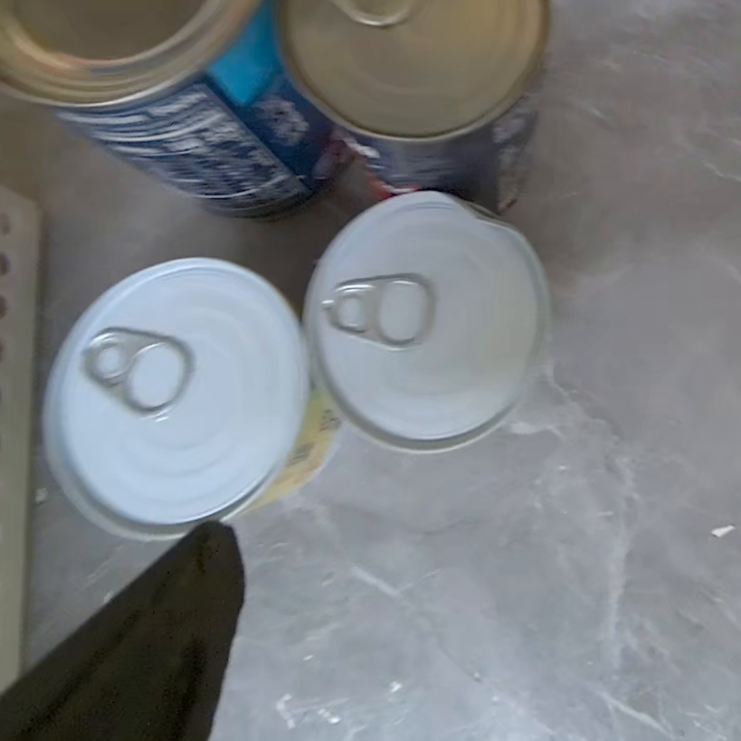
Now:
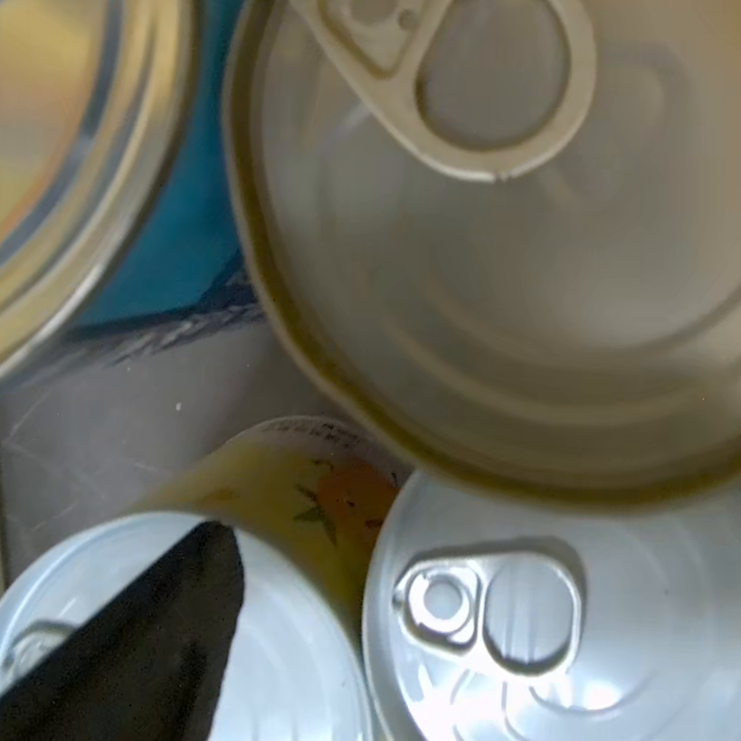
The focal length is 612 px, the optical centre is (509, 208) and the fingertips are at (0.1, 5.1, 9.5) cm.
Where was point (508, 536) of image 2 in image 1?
[390, 272]
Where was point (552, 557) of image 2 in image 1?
[414, 282]
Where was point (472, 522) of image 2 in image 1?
[370, 265]
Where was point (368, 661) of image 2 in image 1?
[307, 342]
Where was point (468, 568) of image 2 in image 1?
[367, 290]
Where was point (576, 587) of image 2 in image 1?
[428, 299]
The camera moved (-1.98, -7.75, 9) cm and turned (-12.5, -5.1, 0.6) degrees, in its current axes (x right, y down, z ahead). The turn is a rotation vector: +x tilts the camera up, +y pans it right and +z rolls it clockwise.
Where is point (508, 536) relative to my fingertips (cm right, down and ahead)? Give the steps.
In image 1: (390, 272)
Lens distortion: small
Corrected for the turn = (390, 272) rotated by (12.5, 5.1, -0.6) degrees = (446, 139)
Parallax in y = 139 - 536 = -397 px
Pixels from centre = 139 - 208 = -69 px
Depth = (focal length * move down - pixels from centre * move ahead) / parallax = (612 * (-7.75) - (-69) * 9) / (-397) = (-4743 - (-621)) / (-397) = -4122 / (-397) = 10.4 cm
Right of the camera ~ 0.0 cm
Down from the camera ~ 5.2 cm
From the fingertips = (right, down, depth) - fingertips = (0.0, 5.2, 10.4) - (0.1, 5.1, 9.5) = (-0.1, 0.1, 0.9) cm
Between the fingers? maybe
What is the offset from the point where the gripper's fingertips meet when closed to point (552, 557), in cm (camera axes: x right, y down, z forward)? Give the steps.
In image 1: (414, 282)
Lens distortion: small
Corrected for the turn = (414, 282) rotated by (12.5, 5.1, -0.6) degrees = (470, 148)
Parallax in y = 148 - 557 = -409 px
Pixels from centre = 148 - 208 = -60 px
Depth = (focal length * move down - pixels from centre * move ahead) / parallax = (612 * (-7.75) - (-60) * 9) / (-409) = (-4743 - (-540)) / (-409) = -4203 / (-409) = 10.3 cm
Right of the camera ~ 0.7 cm
Down from the camera ~ 5.5 cm
From the fingertips = (right, down, depth) - fingertips = (0.7, 5.5, 10.3) - (0.1, 5.1, 9.5) = (0.6, 0.4, 0.8) cm
Between the fingers? maybe
